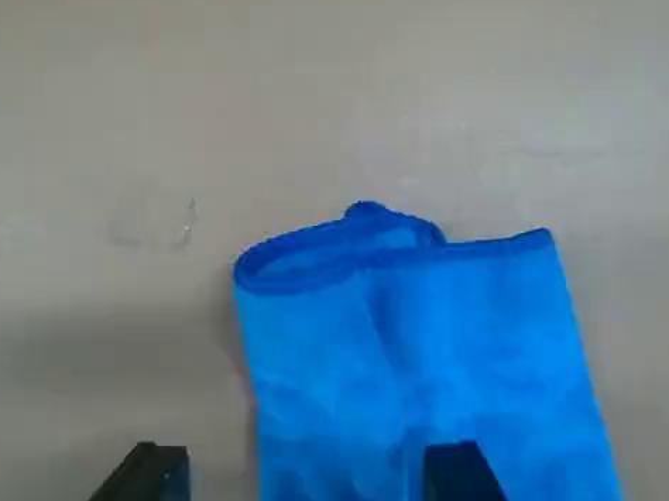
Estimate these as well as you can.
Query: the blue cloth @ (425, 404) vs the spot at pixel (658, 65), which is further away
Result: Farther: the spot at pixel (658, 65)
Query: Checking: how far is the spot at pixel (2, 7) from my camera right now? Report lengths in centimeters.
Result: Maybe 20.0 centimeters.
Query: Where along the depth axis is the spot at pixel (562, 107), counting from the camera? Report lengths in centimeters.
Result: The depth is 20.2 centimeters.
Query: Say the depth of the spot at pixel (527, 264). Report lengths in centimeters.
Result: The depth is 17.6 centimeters.
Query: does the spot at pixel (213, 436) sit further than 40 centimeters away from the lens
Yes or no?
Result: No.
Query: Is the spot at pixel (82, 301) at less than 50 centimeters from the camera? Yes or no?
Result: Yes.
